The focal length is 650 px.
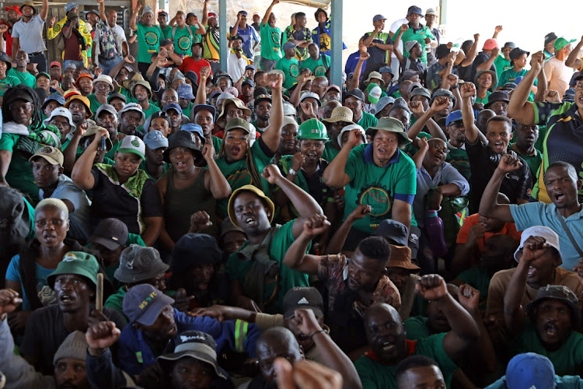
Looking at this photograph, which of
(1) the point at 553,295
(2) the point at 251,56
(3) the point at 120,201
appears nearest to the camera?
(1) the point at 553,295

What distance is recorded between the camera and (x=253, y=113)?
8.12m

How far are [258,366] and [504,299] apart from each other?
1.43 meters

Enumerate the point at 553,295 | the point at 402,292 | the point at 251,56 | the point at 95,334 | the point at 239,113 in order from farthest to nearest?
the point at 251,56 → the point at 239,113 → the point at 402,292 → the point at 553,295 → the point at 95,334

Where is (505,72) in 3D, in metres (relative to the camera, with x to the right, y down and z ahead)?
(3.49, -1.98, 10.62)

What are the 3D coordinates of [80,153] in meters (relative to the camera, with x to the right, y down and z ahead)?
(-1.81, -0.35, 5.60)

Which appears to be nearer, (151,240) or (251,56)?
(151,240)

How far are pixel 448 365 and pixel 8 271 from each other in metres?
2.57

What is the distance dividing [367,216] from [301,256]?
103 centimetres

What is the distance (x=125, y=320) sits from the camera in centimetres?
349

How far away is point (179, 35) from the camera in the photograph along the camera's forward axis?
10.6 metres

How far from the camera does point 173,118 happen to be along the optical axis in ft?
22.5

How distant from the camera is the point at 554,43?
33.0 feet

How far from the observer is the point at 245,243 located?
429cm

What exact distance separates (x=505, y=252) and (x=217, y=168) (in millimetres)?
2166

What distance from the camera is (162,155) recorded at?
17.5 ft

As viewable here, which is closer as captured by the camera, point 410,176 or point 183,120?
point 410,176

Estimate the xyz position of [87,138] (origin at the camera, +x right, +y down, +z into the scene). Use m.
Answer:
(-1.72, -0.47, 5.49)

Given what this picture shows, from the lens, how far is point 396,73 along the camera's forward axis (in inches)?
403

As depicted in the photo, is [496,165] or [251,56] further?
[251,56]

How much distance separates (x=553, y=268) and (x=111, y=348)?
2526 mm

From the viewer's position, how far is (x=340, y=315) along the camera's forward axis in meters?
3.63

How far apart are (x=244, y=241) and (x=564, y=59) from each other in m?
7.03
